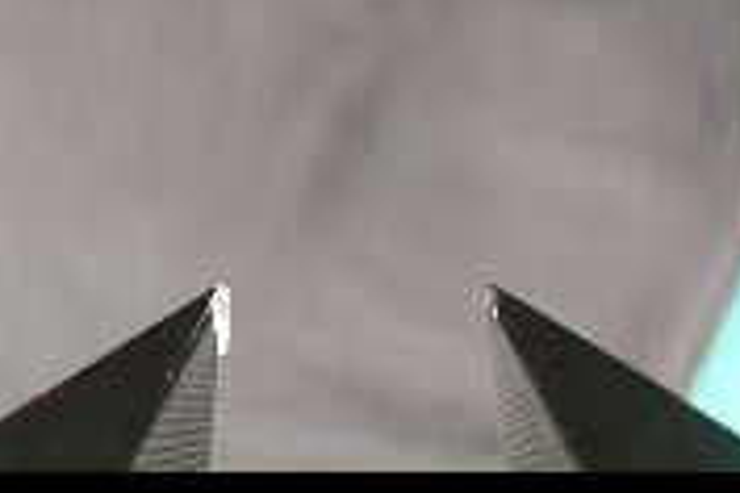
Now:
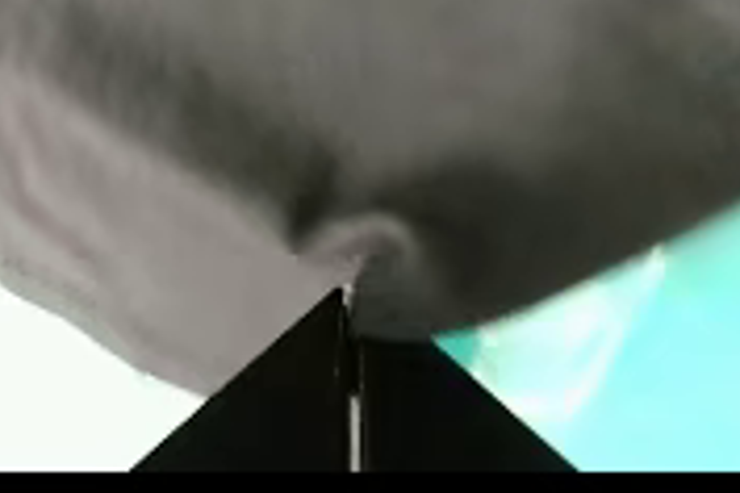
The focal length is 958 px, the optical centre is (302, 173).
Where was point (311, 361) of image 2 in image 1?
on the gripper
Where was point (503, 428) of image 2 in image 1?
on the gripper
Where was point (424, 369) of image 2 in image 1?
on the gripper
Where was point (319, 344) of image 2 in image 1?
on the gripper
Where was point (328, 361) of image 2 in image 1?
on the gripper
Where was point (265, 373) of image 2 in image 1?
on the gripper
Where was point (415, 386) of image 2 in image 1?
on the gripper
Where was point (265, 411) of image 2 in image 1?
on the gripper
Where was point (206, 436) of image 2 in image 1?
on the gripper
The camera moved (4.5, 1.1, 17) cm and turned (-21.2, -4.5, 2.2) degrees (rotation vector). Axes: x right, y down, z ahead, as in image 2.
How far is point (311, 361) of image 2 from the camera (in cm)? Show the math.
Match in image 1: it moves with the camera, so can't triangulate
Depth by eye ≈ 13.5 cm
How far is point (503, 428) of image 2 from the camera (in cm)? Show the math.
Match in image 1: it moves with the camera, so can't triangulate
Depth by eye ≈ 11.3 cm
